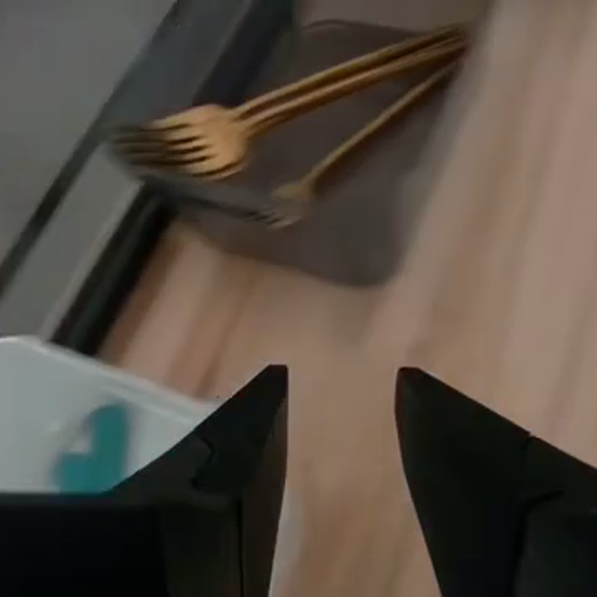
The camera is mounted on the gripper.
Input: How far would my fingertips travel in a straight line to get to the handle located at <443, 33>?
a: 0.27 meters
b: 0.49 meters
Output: a
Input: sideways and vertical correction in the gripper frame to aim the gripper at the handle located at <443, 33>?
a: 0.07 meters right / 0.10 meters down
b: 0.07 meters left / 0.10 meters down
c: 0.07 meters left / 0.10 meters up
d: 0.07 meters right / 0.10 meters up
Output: d
